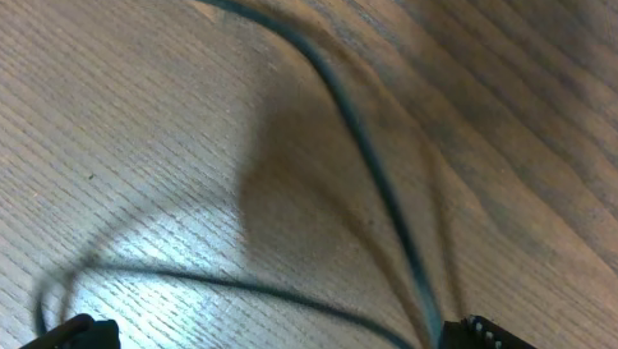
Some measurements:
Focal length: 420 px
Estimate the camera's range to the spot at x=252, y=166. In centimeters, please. 16.5
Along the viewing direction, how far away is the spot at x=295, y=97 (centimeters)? 16.5
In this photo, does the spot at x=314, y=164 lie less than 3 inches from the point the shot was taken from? No
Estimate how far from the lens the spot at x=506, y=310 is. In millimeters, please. 173
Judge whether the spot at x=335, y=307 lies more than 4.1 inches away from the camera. Yes
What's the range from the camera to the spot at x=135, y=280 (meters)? 0.164
